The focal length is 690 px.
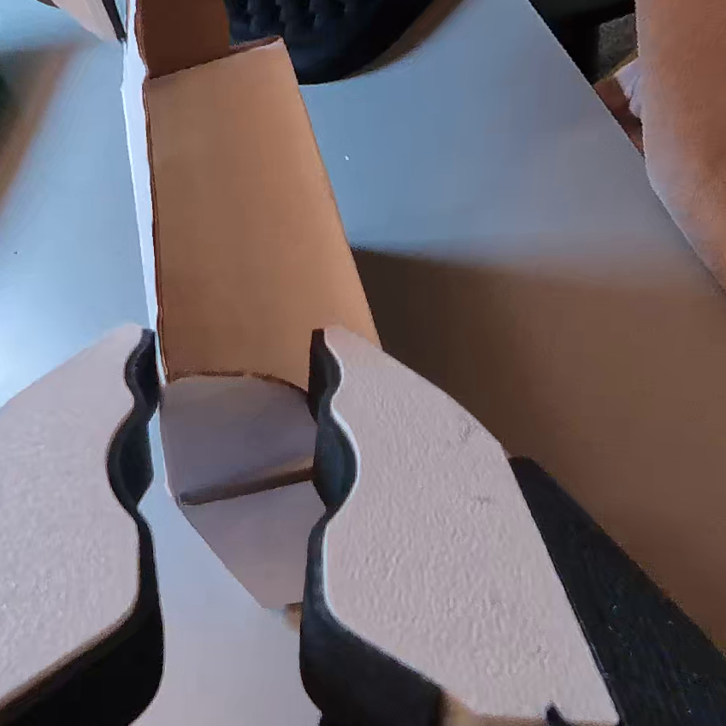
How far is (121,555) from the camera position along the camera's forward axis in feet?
0.243

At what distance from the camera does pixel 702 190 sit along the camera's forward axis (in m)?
0.284

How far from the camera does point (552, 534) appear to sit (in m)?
0.087

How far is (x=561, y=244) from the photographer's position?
0.298m

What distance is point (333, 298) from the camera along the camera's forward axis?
0.155m

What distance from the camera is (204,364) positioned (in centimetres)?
12.9
